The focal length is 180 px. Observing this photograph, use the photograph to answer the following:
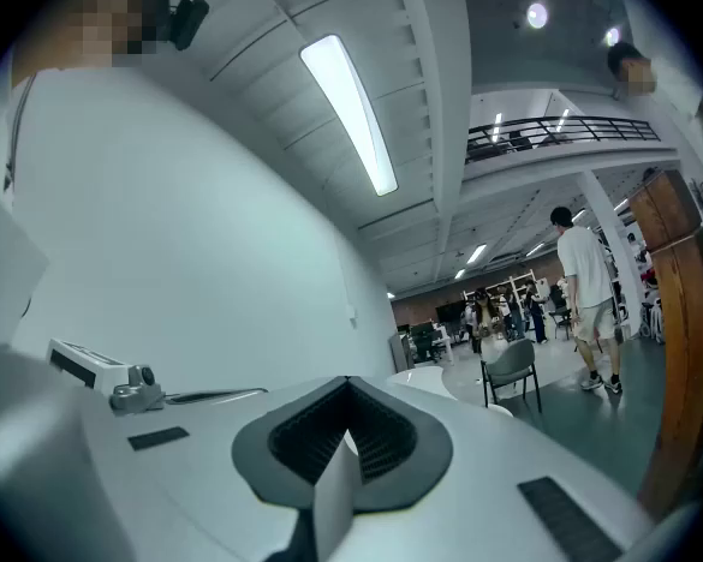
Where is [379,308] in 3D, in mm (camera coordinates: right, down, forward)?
(344, 337, 2234)

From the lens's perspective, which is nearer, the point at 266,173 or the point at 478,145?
the point at 266,173

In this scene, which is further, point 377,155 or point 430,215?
point 430,215

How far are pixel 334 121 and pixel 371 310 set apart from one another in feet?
5.658

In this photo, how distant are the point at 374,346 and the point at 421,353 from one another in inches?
118.87

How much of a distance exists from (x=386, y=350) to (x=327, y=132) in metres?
2.152

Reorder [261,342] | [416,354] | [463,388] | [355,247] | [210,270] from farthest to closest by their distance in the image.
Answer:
[416,354] > [463,388] > [355,247] > [261,342] > [210,270]

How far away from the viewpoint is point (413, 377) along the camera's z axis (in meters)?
1.222

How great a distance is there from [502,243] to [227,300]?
535.0 cm

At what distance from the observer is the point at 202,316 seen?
1.363 feet

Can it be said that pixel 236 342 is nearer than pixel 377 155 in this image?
Yes

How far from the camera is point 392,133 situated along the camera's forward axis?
124.5 cm

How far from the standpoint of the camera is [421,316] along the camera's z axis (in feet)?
16.590

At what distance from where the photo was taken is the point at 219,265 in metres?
0.515

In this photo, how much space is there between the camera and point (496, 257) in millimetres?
4196

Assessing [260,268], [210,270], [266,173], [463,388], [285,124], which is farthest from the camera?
[463,388]

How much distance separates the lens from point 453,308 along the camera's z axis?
4.738 meters

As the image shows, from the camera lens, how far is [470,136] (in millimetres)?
2165

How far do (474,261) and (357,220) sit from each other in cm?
361.9

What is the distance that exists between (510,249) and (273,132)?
5.669 meters

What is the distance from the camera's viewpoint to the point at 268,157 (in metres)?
0.949

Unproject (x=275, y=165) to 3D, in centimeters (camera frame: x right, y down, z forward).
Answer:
(-47.8, -74.1, 100.3)

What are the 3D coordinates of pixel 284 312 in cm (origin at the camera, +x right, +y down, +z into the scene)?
(-28.3, 13.3, 73.3)
